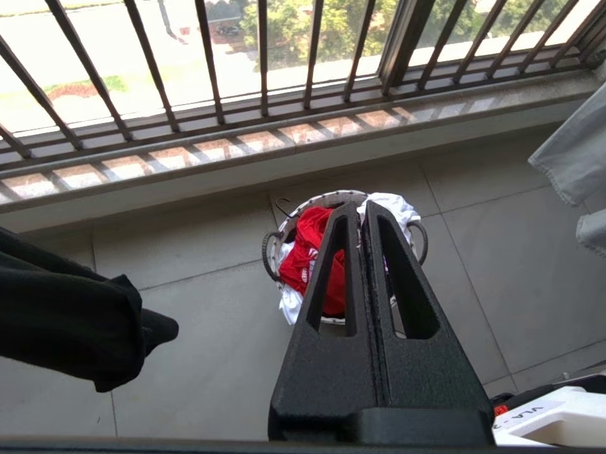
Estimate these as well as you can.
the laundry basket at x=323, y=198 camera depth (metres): 1.2
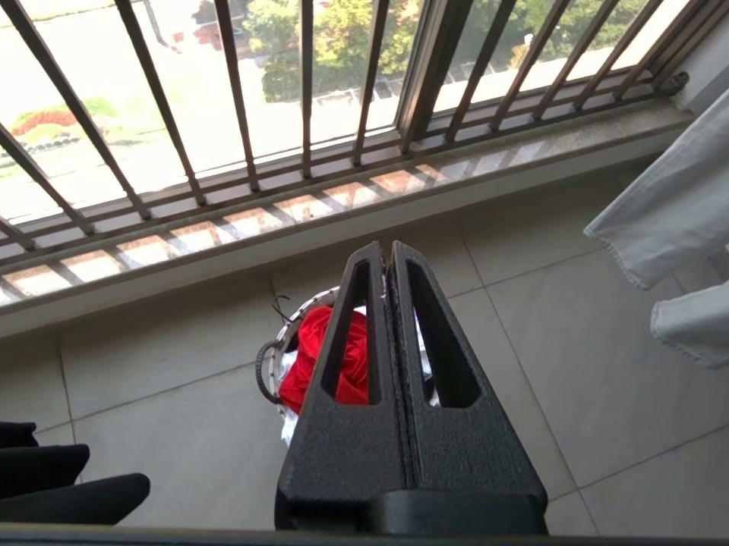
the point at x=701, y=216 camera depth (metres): 0.9
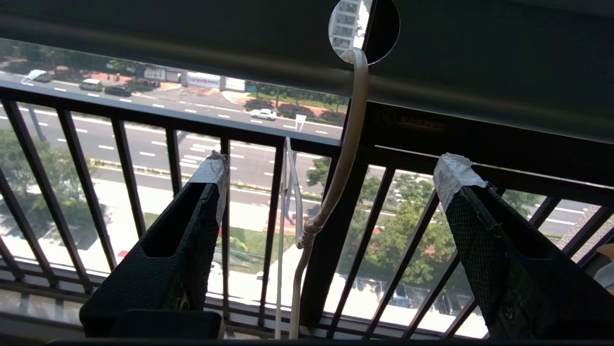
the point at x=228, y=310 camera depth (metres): 1.2
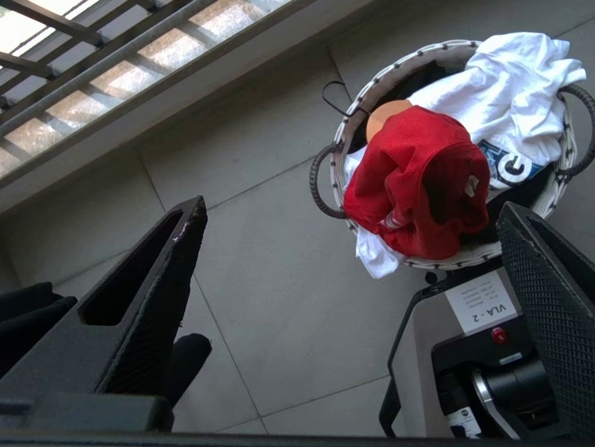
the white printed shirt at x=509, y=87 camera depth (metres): 0.6
